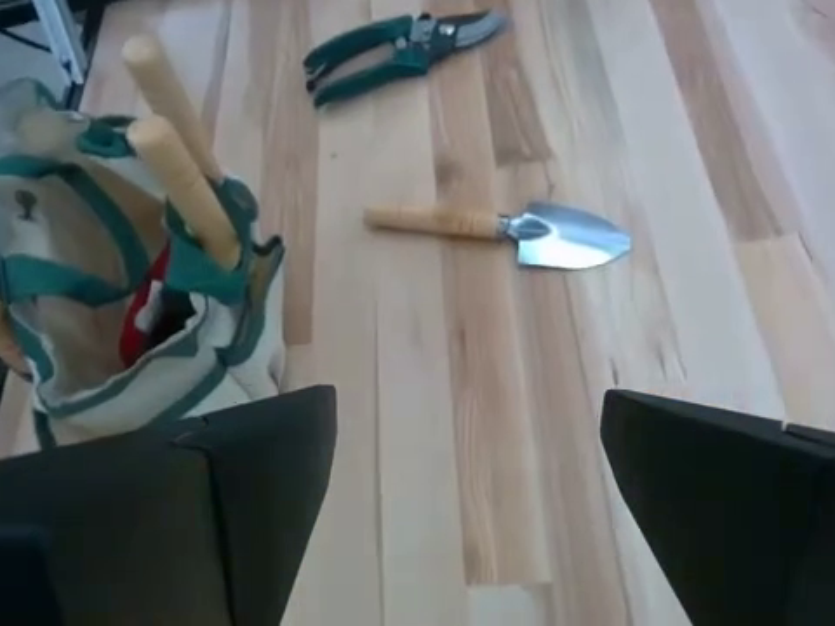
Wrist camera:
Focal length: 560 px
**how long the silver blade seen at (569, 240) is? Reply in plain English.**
around 7.6 centimeters

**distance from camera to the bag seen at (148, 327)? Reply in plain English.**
27.2 centimeters, roughly.

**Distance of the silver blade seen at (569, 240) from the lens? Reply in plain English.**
The depth is 35.1 centimeters.

